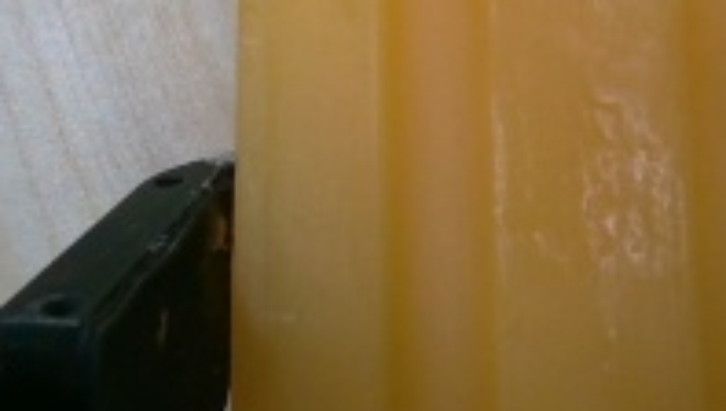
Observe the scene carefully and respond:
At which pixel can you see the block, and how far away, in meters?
(588, 177), 0.073 meters

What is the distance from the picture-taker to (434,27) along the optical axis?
7.7 centimetres

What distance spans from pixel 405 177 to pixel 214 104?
0.046 metres

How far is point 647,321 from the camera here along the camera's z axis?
73mm

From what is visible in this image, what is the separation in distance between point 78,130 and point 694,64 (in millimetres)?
83

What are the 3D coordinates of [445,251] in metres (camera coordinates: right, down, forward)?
(0.008, 0.004, 0.076)

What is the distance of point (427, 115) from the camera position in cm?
7.7

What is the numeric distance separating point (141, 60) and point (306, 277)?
0.052 meters

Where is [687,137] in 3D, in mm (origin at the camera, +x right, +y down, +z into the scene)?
(31, -6, 73)

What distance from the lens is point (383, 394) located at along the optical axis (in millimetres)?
78

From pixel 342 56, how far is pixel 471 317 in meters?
0.028

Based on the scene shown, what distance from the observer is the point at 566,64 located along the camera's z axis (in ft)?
0.242

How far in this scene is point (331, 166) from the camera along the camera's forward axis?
79 millimetres

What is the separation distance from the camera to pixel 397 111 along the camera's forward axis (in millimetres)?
78

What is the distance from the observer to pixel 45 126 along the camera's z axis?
0.384ft
